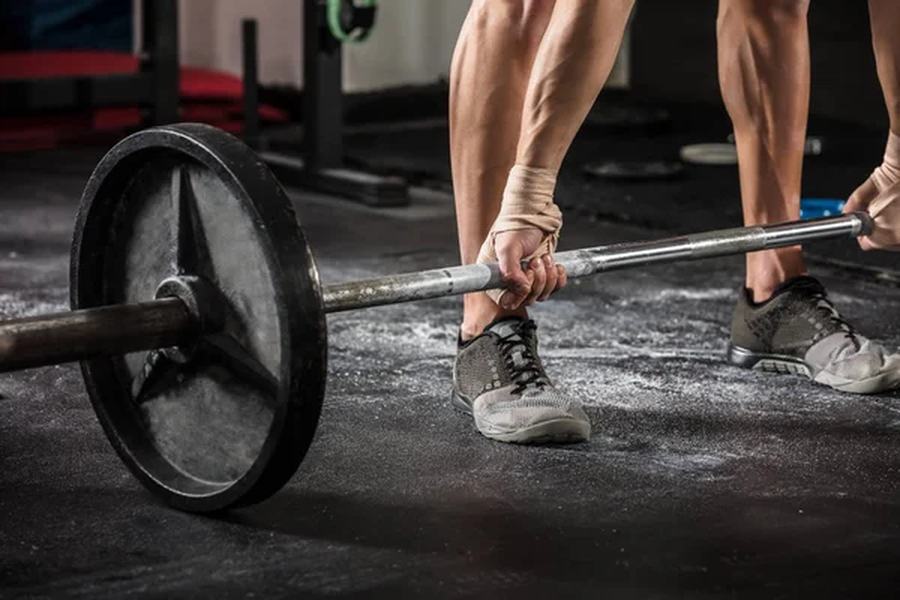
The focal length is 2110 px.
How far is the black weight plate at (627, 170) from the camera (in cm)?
576.7
